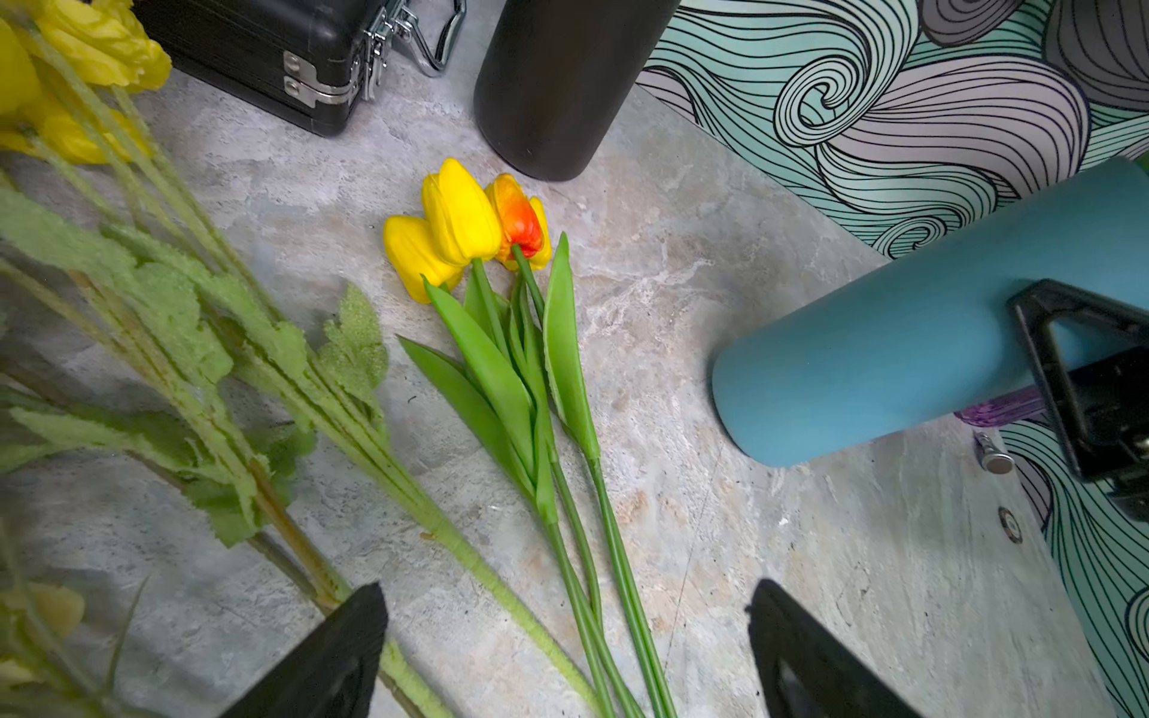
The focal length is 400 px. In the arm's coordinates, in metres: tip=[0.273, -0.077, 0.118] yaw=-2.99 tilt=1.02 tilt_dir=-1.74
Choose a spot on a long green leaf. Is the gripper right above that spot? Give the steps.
Long green leaf: at (560, 332)
Where the gripper would land: (450, 590)
Offset right in the picture ~ 0.037 m
Offset up in the picture ~ 0.121 m
Picture right, in the arm's axes = (cos(yaw), sin(yaw)) = (cos(-2.99), sin(-2.99)) = (-0.989, -0.151)
Picture up, in the arm's axes = (-sin(yaw), cos(yaw)) = (0.151, -0.989)
Move = offset right * picture right + offset up * picture up = 0.037 * (-0.989, -0.151) + 0.121 * (0.151, -0.989) = (-0.018, -0.125) m
Target = tip + move = (0.273, -0.077) + (-0.018, -0.125) = (0.255, -0.202) m
Distance to move = sqrt((-0.018)**2 + (-0.125)**2) = 0.126 m
Lined up (within 0.02 m)? 0.126 >= 0.02, so no
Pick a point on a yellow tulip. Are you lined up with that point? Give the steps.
Yellow tulip: at (461, 213)
Where the gripper would land: (450, 590)
Offset right in the picture ~ -0.030 m, ignoring height (the point only appears right of the landing spot because of the viewpoint)
Offset up in the picture ~ 0.150 m
Picture right, in the arm's axes = (cos(yaw), sin(yaw)) = (cos(-2.99), sin(-2.99)) = (-0.989, -0.151)
Picture up, in the arm's axes = (-sin(yaw), cos(yaw)) = (0.151, -0.989)
Move = offset right * picture right + offset up * picture up = -0.030 * (-0.989, -0.151) + 0.150 * (0.151, -0.989) = (0.052, -0.144) m
Target = tip + move = (0.273, -0.077) + (0.052, -0.144) = (0.325, -0.221) m
Distance to move = sqrt(0.052**2 + (-0.144)**2) = 0.153 m
Lined up (within 0.02 m)? 0.153 >= 0.02, so no
